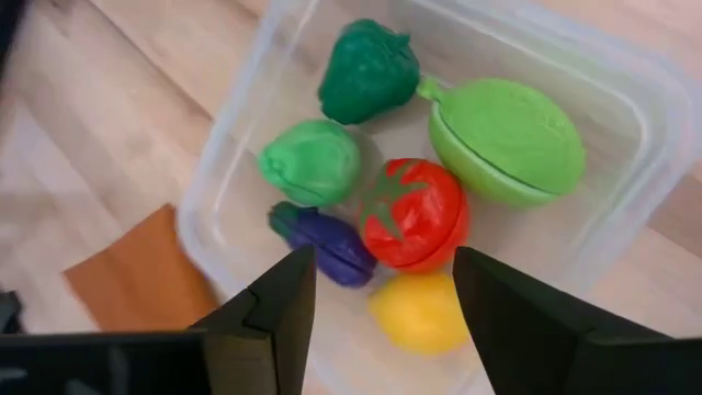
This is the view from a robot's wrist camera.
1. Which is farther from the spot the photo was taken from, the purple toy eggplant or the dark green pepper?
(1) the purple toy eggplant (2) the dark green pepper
1
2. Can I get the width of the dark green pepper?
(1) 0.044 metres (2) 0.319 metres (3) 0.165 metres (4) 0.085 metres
1
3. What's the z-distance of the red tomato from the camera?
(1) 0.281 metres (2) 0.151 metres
2
